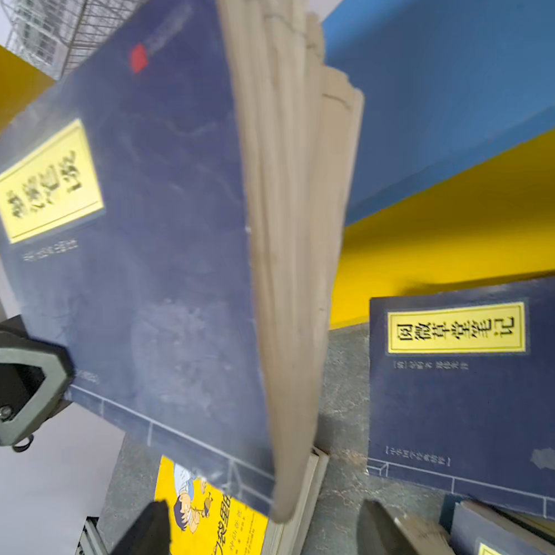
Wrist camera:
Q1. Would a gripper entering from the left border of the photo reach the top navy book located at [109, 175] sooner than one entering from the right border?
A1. yes

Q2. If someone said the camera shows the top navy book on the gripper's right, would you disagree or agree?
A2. disagree

